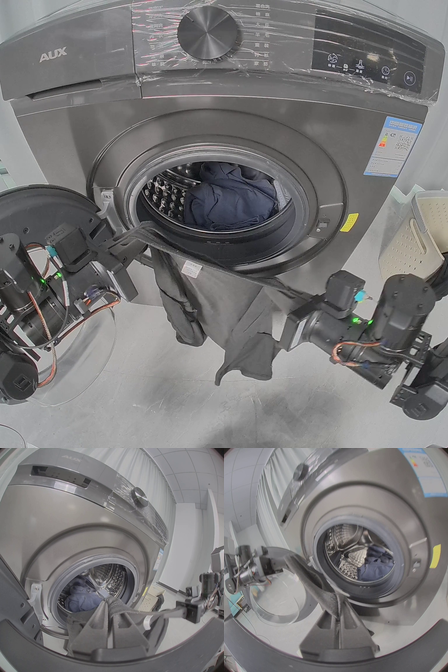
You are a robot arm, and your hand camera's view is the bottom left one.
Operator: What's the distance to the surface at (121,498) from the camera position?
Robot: 13.5 centimeters
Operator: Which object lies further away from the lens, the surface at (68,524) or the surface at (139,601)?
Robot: the surface at (139,601)
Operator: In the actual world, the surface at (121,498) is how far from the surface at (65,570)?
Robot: 19.2 centimeters
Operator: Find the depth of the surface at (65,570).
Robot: 13.6 centimeters
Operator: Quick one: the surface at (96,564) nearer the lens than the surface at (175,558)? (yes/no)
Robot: yes
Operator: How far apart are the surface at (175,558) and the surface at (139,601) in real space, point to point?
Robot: 228.0 centimeters
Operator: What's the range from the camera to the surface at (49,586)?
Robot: 12.2 centimeters
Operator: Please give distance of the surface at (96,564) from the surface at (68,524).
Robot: 9.8 centimeters
